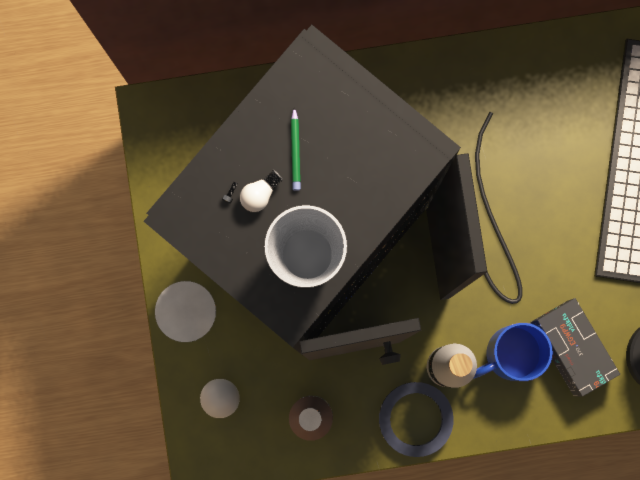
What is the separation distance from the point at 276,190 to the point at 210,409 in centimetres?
55.1

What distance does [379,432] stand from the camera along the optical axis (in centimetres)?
208.6

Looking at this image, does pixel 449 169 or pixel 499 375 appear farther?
pixel 499 375

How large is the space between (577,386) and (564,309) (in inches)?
4.32

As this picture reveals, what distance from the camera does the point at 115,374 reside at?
2.770 metres

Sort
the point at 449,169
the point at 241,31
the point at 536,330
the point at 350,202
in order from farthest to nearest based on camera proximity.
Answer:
the point at 241,31, the point at 536,330, the point at 449,169, the point at 350,202

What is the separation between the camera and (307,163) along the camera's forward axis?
159.3 centimetres

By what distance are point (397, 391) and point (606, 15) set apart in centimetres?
64.4

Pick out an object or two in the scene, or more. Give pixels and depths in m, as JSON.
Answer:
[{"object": "ball", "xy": [219, 398], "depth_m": 2.036}, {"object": "pen", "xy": [295, 151], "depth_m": 1.586}]

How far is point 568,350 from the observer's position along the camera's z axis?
2019 mm

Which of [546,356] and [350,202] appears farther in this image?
[546,356]

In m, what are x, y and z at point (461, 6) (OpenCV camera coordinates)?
(0.221, -0.365, 2.237)

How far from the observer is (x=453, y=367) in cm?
186.4

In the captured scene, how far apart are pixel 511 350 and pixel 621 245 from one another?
22.2 cm

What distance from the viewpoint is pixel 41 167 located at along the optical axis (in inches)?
110.66

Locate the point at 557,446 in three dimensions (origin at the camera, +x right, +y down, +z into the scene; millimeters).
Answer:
(456, 397, 2748)

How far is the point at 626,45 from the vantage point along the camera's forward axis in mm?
2124

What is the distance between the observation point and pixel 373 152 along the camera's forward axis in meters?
1.594
